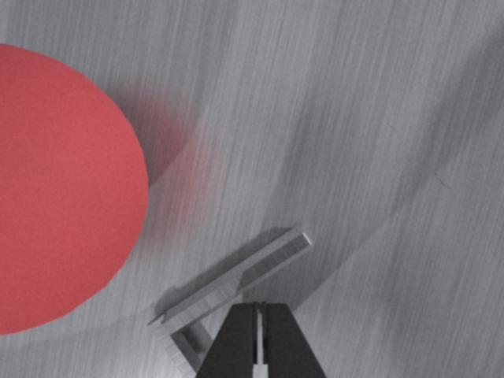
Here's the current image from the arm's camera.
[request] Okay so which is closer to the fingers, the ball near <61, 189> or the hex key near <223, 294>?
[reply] The hex key
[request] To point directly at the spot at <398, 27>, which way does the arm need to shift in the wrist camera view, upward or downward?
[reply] Up
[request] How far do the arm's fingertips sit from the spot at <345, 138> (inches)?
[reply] ~2.0 in
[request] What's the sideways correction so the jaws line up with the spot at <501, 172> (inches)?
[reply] 2.3 in right
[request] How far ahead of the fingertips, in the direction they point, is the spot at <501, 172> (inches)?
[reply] ~0.2 in
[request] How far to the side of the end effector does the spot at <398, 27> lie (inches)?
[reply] 1.3 in right
